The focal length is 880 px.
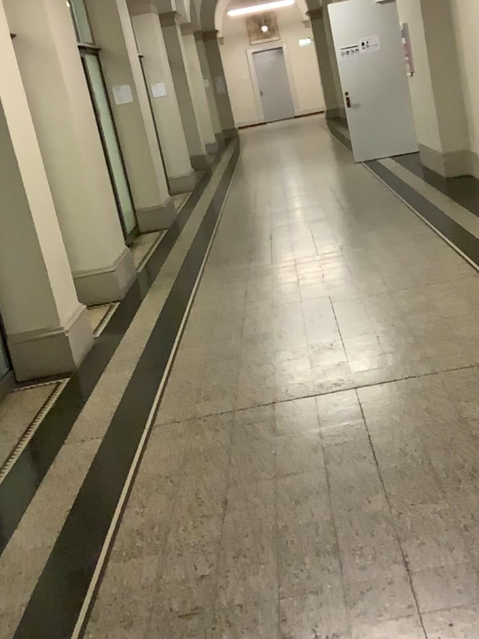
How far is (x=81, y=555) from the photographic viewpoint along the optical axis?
3.26 metres

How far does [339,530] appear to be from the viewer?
3026mm

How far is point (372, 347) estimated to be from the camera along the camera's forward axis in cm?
473

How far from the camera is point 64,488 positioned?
3.86 metres

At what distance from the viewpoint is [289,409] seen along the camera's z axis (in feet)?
13.6

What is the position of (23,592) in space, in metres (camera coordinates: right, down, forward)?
(-0.72, 0.91, 3.10)

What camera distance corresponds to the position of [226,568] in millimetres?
2965

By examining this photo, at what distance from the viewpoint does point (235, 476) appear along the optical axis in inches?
142

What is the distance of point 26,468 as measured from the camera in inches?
165

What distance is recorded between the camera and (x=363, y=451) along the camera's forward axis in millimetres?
3563
